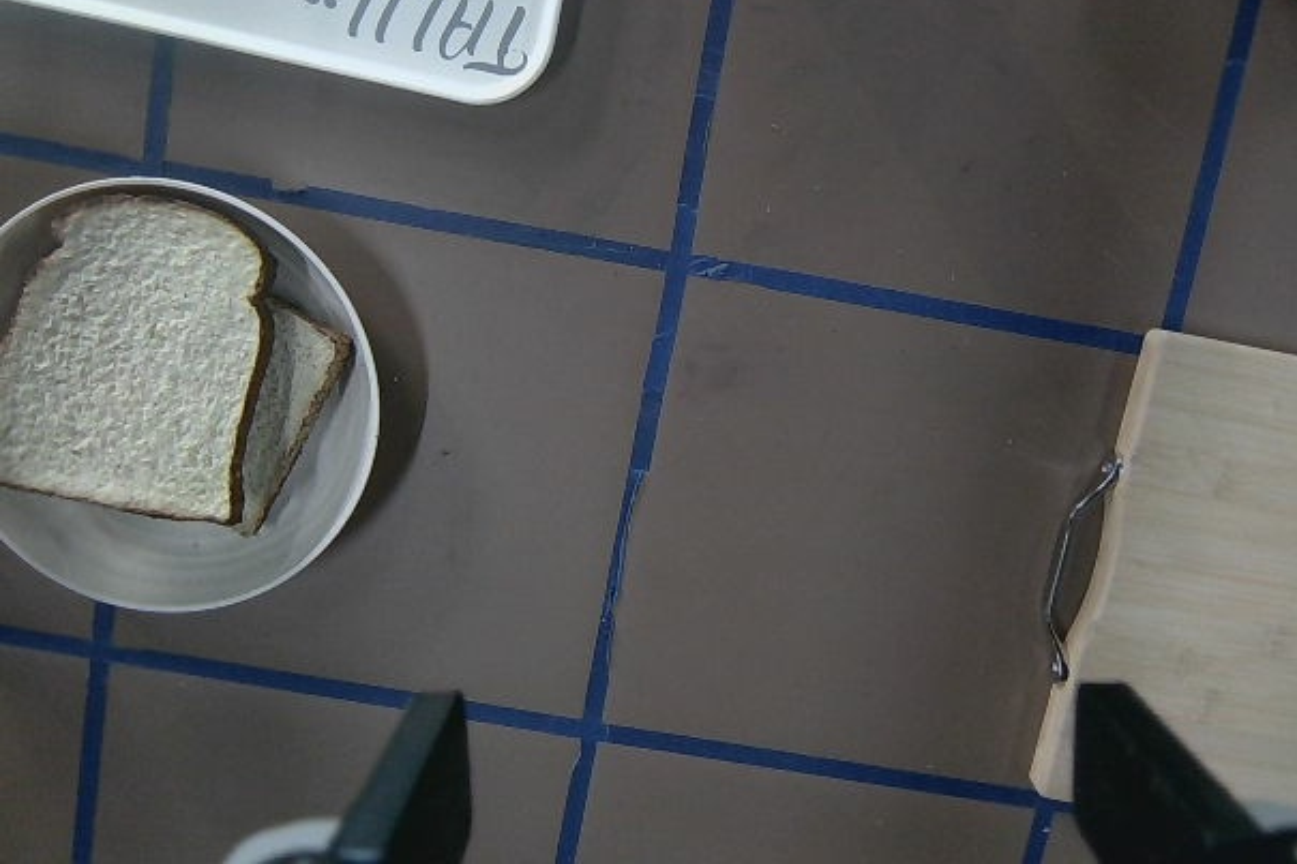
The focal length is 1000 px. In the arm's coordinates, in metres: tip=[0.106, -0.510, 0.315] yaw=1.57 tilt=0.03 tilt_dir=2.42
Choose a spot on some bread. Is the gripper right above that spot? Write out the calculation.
Bread: at (136, 348)
Going straight down, the gripper lands at: (703, 412)
Error right in the image: about -0.246 m
Error up in the image: about 0.042 m
Image right, in the arm's axes = (cos(yaw), sin(yaw)) = (cos(1.57), sin(1.57)) = (0.001, 1.000)
Image up, in the arm's axes = (-sin(yaw), cos(yaw)) = (-1.000, 0.001)
Move = error right * image right + error up * image up = -0.246 * (0.001, 1.000) + 0.042 * (-1.000, 0.001) = (-0.042, -0.246) m
Goal = tip + move = (0.106, -0.510) + (-0.042, -0.246) = (0.064, -0.756) m
Distance to move = sqrt((-0.042)^2 + (-0.246)^2) = 0.250 m
Lined up (within 0.02 m)? 0.250 >= 0.02, so no
